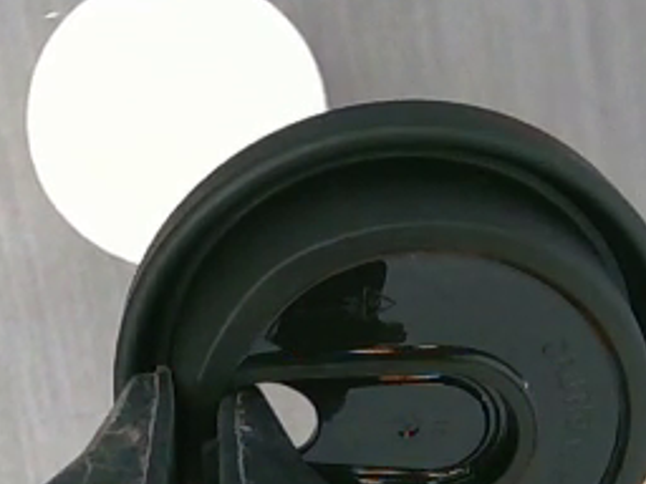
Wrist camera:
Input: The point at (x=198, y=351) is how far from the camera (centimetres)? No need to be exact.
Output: 14 centimetres
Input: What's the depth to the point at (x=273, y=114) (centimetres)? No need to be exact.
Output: 30 centimetres
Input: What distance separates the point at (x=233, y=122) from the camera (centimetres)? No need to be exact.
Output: 30 centimetres
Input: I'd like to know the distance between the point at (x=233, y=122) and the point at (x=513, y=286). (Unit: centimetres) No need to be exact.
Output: 17 centimetres
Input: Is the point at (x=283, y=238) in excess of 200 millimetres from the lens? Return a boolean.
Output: false
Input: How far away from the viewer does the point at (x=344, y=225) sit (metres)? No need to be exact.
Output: 0.13 metres
